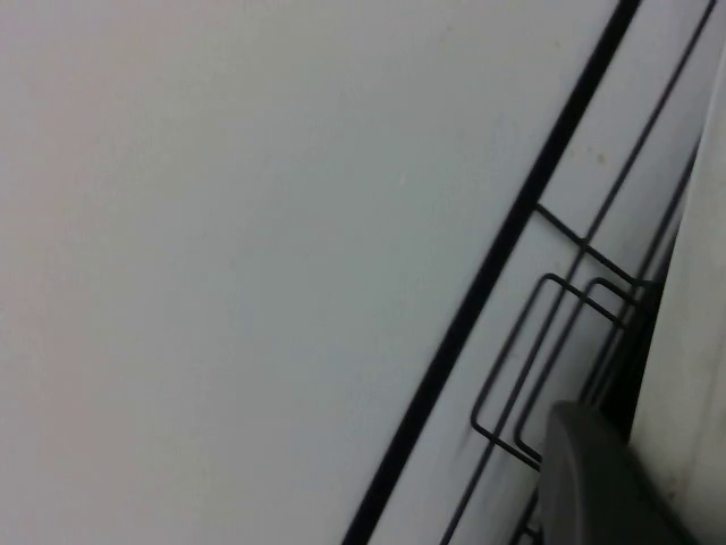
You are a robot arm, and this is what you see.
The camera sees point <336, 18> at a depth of 11.4 in.
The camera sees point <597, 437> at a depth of 3.8 in.
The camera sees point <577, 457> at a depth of 3.6 in.
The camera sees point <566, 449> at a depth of 3.8 in.
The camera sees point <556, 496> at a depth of 4.1 in.
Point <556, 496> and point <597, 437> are 0.5 in apart.
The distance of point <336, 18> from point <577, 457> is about 9.5 in.
